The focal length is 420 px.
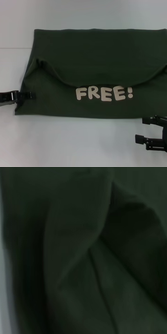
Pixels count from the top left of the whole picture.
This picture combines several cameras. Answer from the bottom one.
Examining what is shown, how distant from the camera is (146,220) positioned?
303 mm

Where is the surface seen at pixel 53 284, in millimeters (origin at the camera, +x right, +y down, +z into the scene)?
(-17, 19, 236)

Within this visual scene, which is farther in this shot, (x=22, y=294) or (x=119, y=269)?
(x=119, y=269)

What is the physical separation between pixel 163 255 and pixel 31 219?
101 millimetres

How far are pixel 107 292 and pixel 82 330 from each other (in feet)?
0.15

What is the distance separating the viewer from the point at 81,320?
0.23 meters

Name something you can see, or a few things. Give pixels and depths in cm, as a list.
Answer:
- layered shirt (134,252): 30.2 cm

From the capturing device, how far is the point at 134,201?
300 mm

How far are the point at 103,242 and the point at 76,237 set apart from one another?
50mm

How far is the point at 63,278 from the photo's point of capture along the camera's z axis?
0.24m

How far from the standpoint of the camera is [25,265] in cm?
24.2

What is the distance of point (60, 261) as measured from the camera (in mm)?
245

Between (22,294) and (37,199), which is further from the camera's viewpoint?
(37,199)

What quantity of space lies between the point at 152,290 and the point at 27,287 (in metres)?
0.11

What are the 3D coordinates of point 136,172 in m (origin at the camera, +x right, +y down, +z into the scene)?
(0.050, -0.074, 0.399)

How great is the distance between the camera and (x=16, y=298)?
0.745ft

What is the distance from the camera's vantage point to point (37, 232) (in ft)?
0.86
